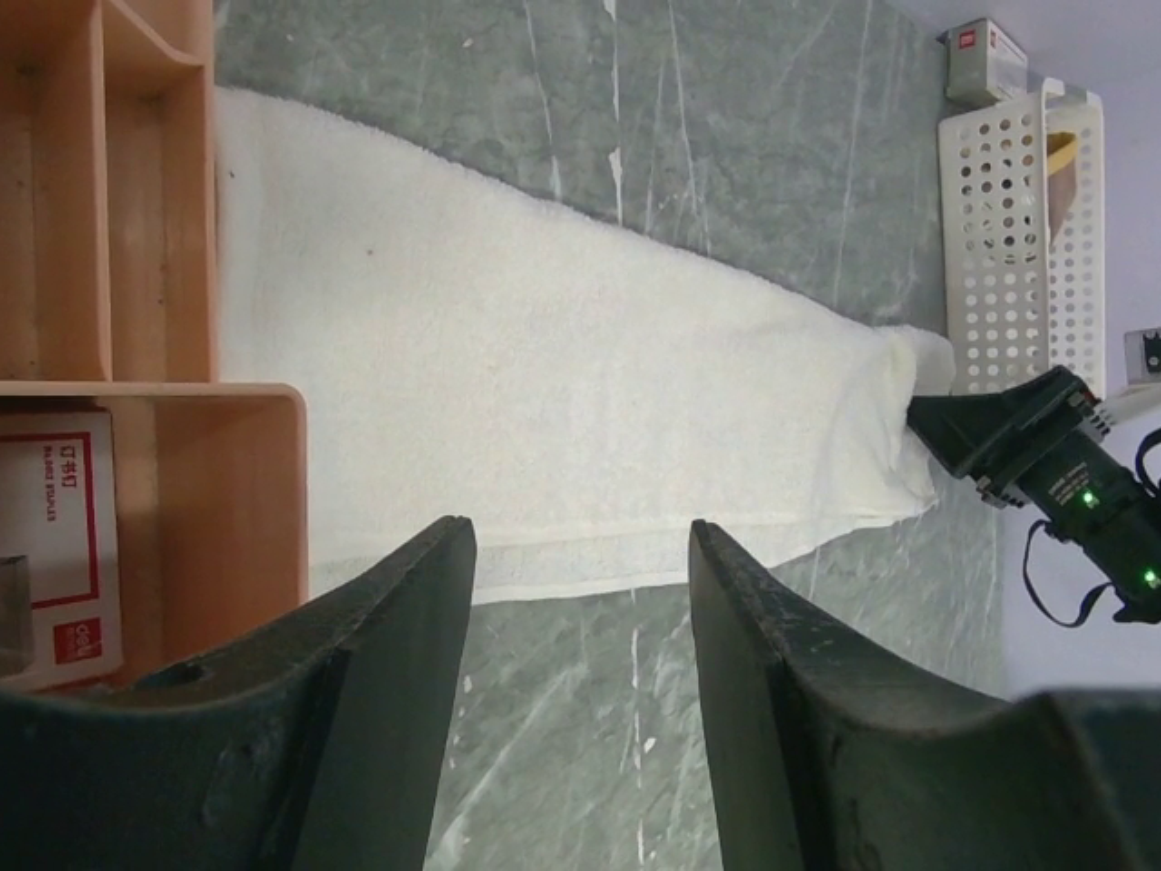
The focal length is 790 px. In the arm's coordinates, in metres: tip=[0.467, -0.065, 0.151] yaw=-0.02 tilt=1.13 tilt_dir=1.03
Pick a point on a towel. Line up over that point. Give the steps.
Towel: pixel (572, 385)
Spot straight below the gripper: (263, 496)
Offset right in the picture: about 0.135 m
Offset up in the picture: about 0.045 m
Picture right, in the arm's axes = (cos(yaw), sin(yaw)) = (cos(-0.02), sin(-0.02)) = (1.000, -0.020)
Picture up, in the arm's axes = (-sin(yaw), cos(yaw)) = (0.020, 1.000)
Move = offset right * picture right + offset up * picture up = 0.135 * (1.000, -0.020) + 0.045 * (0.020, 1.000) = (0.136, 0.042) m
Goal = tip + move = (0.467, -0.065) + (0.136, 0.042) = (0.603, -0.023) m
Length of the move = sqrt(0.136^2 + 0.042^2) = 0.142 m
Already lined up (within 0.02 m)? 0.142 >= 0.02, so no
